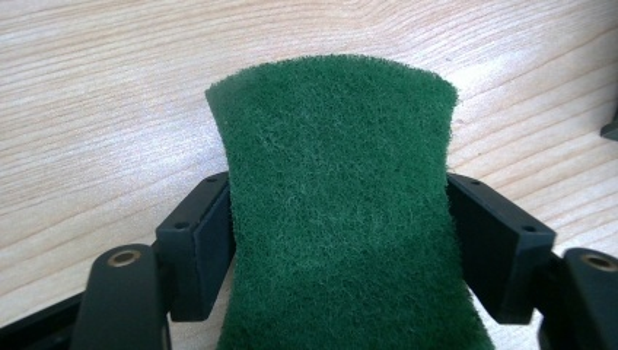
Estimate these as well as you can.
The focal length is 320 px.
How far does the camera sit from the spot at (550, 215)?
1: 12 cm
2: 26 cm
3: 8 cm
4: 18 cm
1: 12 cm
The spot at (287, 223) closer than the spot at (89, 29)?
1: No
2: Yes
2: Yes
how far away is the spot at (249, 180) from the camera in this shot
1: 4 cm
2: 8 cm
3: 16 cm
2: 8 cm
Calculate the distance from the spot at (89, 29) to the spot at (249, 180).
1: 11 cm
2: 23 cm
3: 5 cm
4: 2 cm
1: 11 cm
From where the camera is, is the spot at (544, 64) the more distant one compared to the spot at (117, 203)?
1: No
2: Yes
2: Yes
How much distance lies between the spot at (550, 215) and the spot at (287, 223), point to point?
1: 5 cm
2: 11 cm
2: 11 cm
What's the distance from my viewpoint to the spot at (146, 172)?
1: 22 cm
2: 11 cm
3: 6 cm
2: 11 cm
Distance between the spot at (544, 64) and the spot at (117, 203) please
1: 18 cm
2: 12 cm
1: 18 cm
